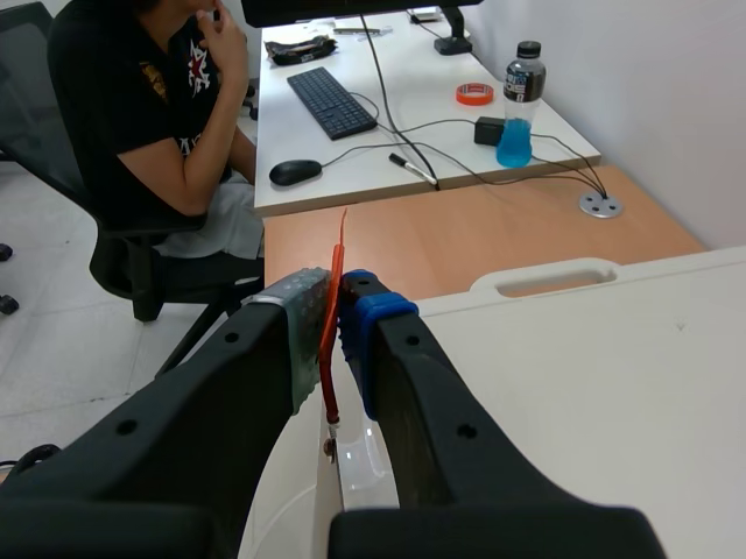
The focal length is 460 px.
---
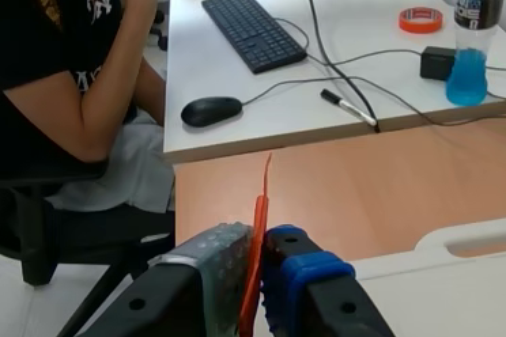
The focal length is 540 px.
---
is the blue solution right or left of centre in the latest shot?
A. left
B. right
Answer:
B
